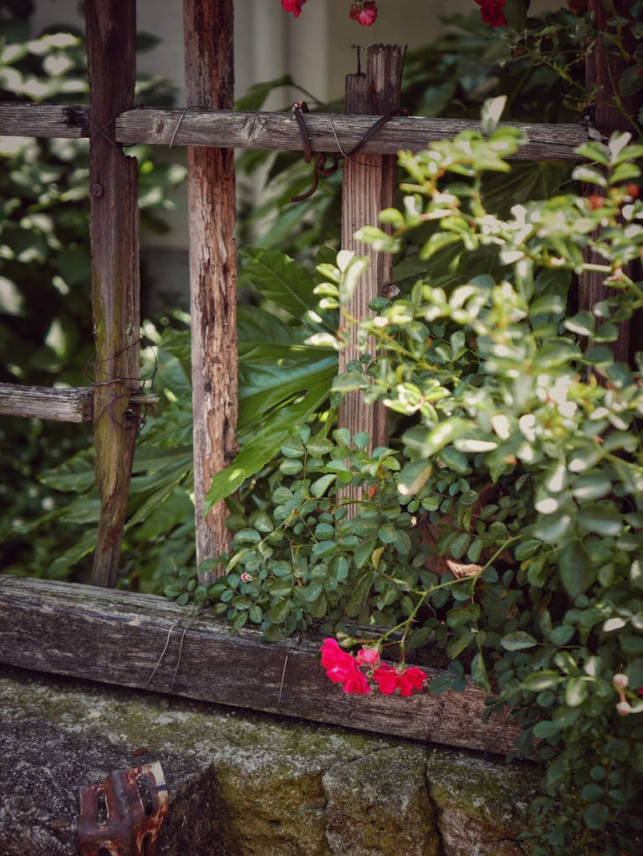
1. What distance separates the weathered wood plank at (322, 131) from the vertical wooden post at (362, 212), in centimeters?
7.6 cm
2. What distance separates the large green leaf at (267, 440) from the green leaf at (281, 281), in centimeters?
17.6 cm
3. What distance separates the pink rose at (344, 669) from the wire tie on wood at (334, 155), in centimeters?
42.9 cm
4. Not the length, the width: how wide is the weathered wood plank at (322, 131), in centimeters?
2.9 cm
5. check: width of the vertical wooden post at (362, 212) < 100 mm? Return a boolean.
true
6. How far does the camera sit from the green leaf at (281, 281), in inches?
46.8 in
